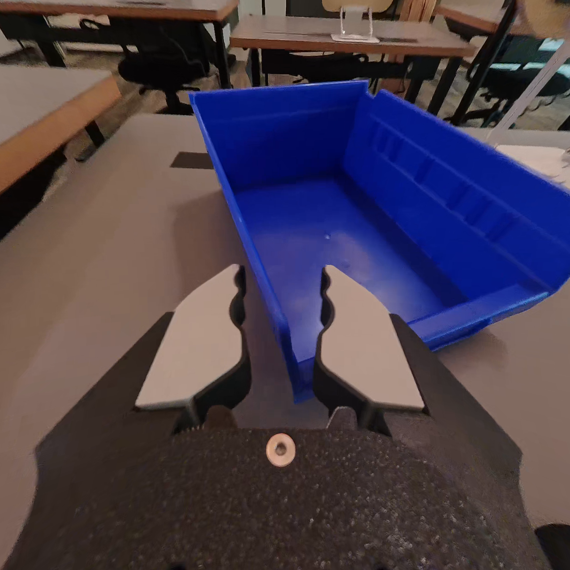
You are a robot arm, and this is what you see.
the spot at (297, 378) depth estimate (inches) = 5
farther of the spot at (197, 46) and the spot at (241, 184) = spot at (197, 46)
the spot at (292, 496) → the spot at (297, 378) length (inches) = 3
